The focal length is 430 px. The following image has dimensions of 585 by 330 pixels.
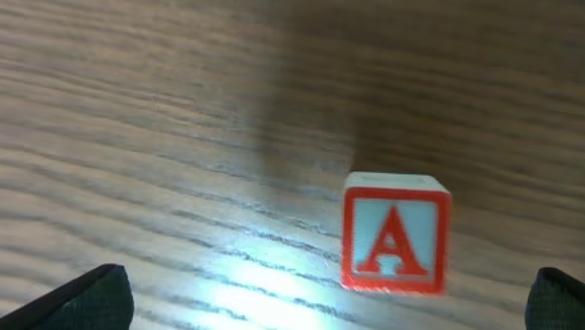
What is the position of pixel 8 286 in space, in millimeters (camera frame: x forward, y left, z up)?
(178, 110, -47)

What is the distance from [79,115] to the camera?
0.165m

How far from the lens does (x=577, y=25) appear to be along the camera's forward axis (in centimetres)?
13.1

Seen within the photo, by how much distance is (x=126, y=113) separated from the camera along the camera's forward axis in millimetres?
162

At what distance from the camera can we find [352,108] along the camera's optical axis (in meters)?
0.147

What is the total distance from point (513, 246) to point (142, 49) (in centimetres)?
14.8

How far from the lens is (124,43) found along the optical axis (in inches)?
6.26

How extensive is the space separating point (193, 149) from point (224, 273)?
0.046 metres

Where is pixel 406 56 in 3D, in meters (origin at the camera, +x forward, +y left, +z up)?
(0.142, -0.039, 0.037)

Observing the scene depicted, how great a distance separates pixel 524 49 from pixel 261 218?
10.7 cm

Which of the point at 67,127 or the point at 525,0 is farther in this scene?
the point at 67,127

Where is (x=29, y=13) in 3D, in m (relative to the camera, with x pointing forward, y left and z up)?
(0.164, 0.098, 0.057)

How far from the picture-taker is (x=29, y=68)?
167 millimetres

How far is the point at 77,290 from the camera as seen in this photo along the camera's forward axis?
0.273ft

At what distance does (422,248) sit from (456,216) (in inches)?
1.37

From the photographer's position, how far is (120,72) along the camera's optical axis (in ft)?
0.526

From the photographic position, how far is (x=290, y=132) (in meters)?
0.152

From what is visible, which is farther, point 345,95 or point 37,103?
point 37,103

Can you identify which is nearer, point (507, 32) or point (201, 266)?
point (507, 32)

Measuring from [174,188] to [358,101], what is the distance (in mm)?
73

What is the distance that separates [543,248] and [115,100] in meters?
0.160
